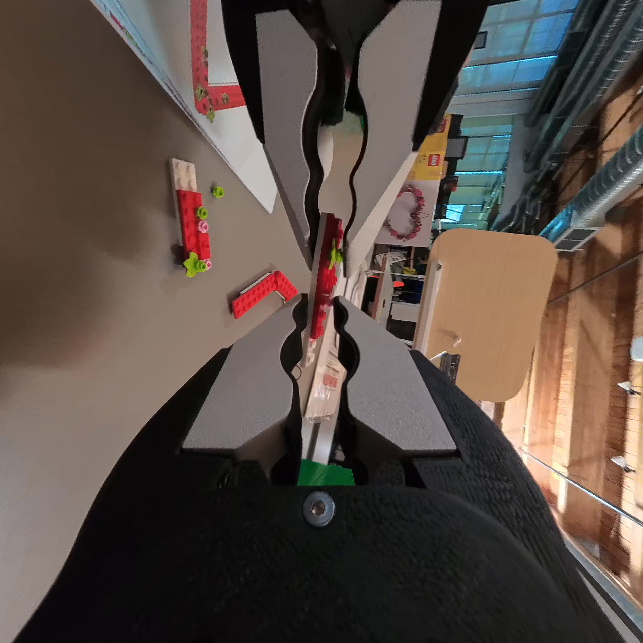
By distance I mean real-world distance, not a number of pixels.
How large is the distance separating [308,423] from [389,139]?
444 mm

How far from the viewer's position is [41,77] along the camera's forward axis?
0.102 meters

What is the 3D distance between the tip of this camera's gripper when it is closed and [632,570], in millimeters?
4225

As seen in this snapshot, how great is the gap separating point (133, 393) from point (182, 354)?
0.037m

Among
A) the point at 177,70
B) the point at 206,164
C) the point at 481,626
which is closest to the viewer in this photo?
the point at 481,626

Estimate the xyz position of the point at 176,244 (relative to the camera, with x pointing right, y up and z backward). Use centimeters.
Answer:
(-9.1, 4.8, -16.9)

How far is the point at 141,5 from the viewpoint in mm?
127

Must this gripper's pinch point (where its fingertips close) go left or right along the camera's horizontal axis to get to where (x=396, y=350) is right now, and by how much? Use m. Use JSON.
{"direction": "right", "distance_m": 0.027}

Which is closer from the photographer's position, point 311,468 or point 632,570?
point 311,468

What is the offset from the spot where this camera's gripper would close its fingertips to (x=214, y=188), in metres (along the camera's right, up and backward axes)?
(-0.074, 0.078, -0.033)

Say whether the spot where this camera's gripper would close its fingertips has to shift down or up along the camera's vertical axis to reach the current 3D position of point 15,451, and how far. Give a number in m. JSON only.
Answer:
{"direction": "down", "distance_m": 0.068}

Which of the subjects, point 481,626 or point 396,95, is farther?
point 396,95

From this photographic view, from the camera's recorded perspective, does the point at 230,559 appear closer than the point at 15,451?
Yes

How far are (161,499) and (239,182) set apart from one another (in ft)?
0.709

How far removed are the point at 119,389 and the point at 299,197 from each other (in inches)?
5.61

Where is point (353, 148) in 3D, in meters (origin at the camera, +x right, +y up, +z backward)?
(0.053, 0.287, -0.448)

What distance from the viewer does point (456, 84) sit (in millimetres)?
104

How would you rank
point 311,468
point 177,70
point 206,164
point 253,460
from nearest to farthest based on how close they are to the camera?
1. point 253,460
2. point 177,70
3. point 206,164
4. point 311,468

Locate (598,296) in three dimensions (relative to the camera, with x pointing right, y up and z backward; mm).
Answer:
(3944, 360, -3839)

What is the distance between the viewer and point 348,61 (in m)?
0.122

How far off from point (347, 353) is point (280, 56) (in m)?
0.117

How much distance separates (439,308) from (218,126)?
0.489 meters

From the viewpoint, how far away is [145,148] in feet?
0.465

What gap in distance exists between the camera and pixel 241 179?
213 mm

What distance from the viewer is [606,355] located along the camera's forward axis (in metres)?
3.641

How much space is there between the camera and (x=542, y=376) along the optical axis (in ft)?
15.962

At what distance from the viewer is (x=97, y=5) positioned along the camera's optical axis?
0.373 ft
